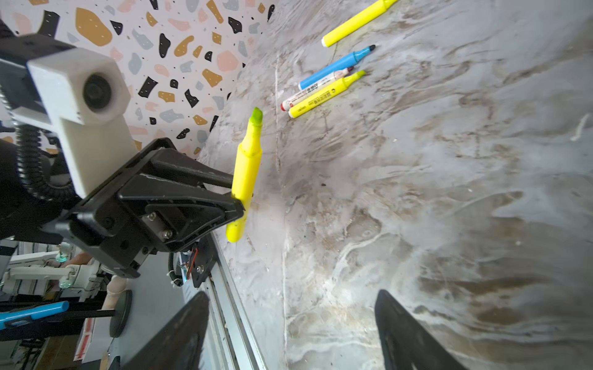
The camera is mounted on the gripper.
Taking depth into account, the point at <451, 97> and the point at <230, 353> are 36.8 cm apart.
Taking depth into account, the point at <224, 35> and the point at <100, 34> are 28.2 cm apart.
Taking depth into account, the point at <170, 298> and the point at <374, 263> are 44.1 cm apart.
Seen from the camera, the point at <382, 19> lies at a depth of 27.4 cm.
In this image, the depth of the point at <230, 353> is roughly 27.1 cm.
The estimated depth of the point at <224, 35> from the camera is 59.0 cm.
